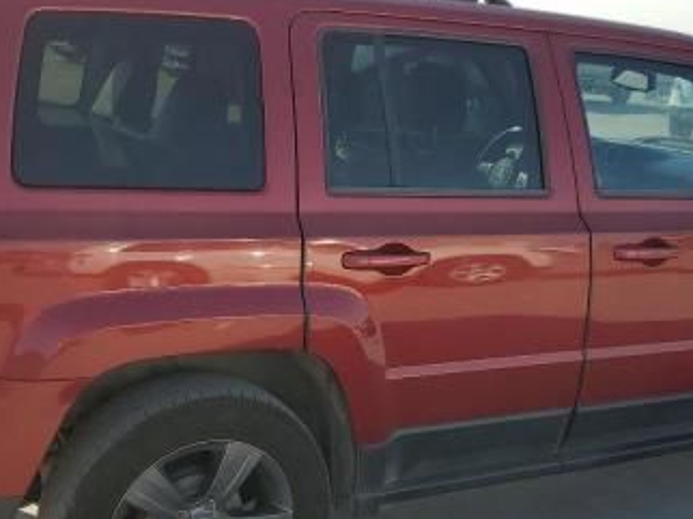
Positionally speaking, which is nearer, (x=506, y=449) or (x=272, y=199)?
(x=272, y=199)

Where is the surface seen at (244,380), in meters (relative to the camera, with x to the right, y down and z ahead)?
(-0.29, 0.35, 3.03)

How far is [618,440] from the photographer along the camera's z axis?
12.1 ft

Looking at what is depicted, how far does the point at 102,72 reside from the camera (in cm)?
277

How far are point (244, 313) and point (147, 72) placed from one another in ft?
2.24

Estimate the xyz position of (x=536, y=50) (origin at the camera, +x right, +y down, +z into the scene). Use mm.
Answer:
(614, -672, 3410)

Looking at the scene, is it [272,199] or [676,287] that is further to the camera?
[676,287]

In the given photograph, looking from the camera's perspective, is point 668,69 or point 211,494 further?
point 668,69

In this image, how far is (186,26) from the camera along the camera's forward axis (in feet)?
9.43

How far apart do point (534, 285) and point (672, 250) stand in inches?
22.7

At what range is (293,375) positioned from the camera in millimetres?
3144

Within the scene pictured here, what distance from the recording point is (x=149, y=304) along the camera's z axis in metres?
2.75

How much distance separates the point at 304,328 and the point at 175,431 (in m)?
0.45

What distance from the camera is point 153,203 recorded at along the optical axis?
2781 millimetres

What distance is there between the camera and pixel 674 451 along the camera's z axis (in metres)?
3.80

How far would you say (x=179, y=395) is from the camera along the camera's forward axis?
2847 millimetres

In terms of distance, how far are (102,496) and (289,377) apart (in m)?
0.65

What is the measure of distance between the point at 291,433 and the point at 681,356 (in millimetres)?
1508

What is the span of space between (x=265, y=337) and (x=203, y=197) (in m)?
0.41

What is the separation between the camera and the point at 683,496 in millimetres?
4266

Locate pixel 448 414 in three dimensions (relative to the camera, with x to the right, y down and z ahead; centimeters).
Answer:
(32, 49, 330)
